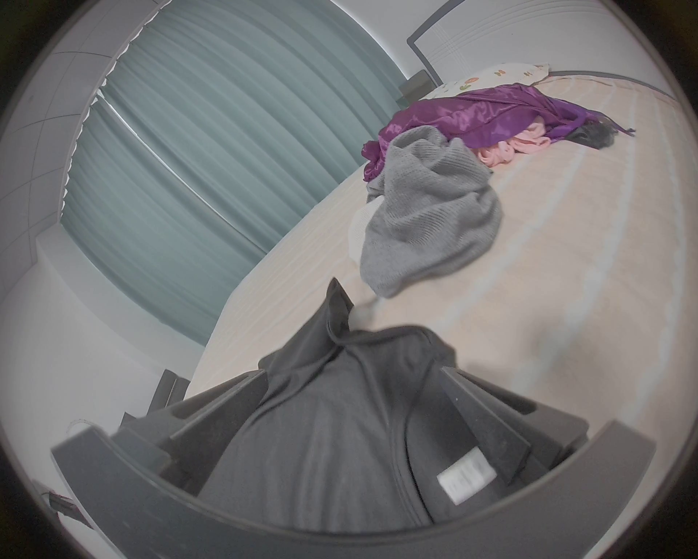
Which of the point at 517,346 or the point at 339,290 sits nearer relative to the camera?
the point at 517,346

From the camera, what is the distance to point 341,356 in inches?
7.65

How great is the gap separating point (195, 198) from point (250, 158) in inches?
20.52

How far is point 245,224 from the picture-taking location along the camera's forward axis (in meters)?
1.28

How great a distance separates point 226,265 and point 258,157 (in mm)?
907

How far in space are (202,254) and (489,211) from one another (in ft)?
5.94

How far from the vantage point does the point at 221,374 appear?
41.8cm

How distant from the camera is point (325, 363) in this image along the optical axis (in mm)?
195

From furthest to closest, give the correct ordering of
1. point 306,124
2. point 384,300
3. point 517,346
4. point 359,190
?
point 306,124 > point 359,190 > point 384,300 > point 517,346

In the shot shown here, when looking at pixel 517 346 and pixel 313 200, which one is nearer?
pixel 517 346

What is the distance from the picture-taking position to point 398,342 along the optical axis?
15.9 centimetres

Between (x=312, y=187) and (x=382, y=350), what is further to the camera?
(x=312, y=187)

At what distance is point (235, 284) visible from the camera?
60.40 inches

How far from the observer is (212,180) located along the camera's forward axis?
3.472ft

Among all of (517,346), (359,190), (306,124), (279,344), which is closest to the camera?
(517,346)

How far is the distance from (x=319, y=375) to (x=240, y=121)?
1501 mm

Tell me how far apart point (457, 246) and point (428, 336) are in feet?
0.25

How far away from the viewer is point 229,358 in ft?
1.47

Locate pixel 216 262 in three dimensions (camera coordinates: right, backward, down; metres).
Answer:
(-1.121, -1.396, -0.145)

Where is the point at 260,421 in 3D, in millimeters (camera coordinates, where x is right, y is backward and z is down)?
(-120, -205, 194)

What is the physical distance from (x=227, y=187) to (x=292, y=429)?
1.48 m

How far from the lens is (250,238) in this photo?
1.34m

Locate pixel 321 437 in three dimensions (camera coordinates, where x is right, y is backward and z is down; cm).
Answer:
(-2.5, -14.5, 14.9)
